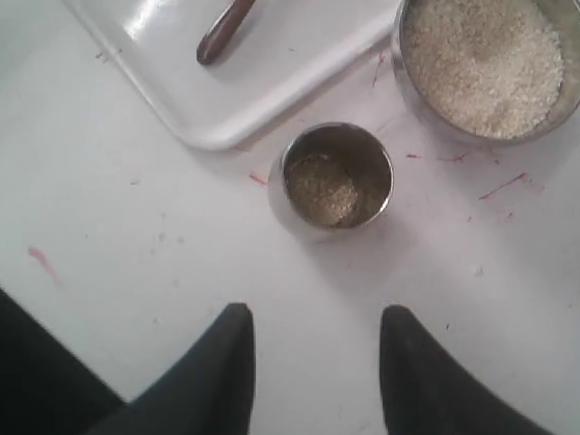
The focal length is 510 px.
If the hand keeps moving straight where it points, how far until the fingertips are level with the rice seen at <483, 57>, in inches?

I'd say 11.3 in.

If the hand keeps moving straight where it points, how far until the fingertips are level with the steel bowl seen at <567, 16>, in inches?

I'd say 11.6 in.

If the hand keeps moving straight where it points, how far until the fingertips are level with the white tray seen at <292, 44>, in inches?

I'd say 12.8 in.

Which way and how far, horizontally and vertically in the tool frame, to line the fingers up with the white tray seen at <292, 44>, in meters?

Aligning the claw with the white tray seen at <292, 44> in the tool frame takes 0.017 m to the left and 0.065 m up.

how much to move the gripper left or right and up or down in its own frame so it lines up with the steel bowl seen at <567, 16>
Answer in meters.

You'd move 0.180 m to the right and 0.084 m up.

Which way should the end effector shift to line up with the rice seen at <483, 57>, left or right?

That's right.

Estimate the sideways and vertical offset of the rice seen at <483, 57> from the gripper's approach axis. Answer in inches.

In the gripper's frame, pointing the fingers straight at the rice seen at <483, 57> calls for a shift of 4.8 in to the right and 2.2 in up.

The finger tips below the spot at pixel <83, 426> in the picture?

No.

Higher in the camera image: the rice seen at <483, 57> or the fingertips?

In the camera image, the rice seen at <483, 57> appears higher than the fingertips.

